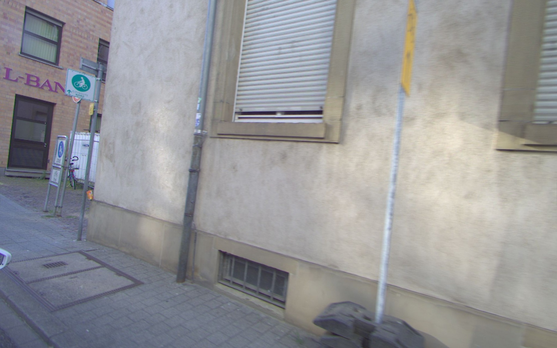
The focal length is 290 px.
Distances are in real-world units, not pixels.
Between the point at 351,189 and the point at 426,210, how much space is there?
2.08 feet

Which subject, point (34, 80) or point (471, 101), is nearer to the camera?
point (471, 101)

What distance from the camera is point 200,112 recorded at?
3518 mm

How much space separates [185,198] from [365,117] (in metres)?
2.46

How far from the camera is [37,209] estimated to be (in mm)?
7165

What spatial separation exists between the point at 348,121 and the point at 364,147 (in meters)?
0.28

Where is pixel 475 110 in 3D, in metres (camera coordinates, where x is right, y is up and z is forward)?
(1.49, 0.52, 2.18)

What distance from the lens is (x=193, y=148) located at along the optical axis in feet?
11.6

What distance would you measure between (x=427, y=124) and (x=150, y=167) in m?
3.64

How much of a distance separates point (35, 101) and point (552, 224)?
1794 cm

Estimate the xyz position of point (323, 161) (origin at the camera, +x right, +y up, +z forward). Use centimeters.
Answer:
(43, 19, 279)

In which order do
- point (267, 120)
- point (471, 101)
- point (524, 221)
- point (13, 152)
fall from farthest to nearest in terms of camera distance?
1. point (13, 152)
2. point (267, 120)
3. point (471, 101)
4. point (524, 221)

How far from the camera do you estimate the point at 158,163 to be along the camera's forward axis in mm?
4113

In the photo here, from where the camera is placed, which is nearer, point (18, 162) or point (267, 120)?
point (267, 120)

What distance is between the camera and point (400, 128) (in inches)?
96.4

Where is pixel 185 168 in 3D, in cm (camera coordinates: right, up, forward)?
(-126, 17, 381)

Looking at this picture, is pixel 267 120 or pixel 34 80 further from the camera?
pixel 34 80

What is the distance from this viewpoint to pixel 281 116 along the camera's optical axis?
3333 mm

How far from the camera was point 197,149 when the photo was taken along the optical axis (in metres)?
3.54

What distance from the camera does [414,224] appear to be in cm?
235

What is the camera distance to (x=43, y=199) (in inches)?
330

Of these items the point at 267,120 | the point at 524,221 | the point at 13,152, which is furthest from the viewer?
the point at 13,152

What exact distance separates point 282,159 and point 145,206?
7.92 ft
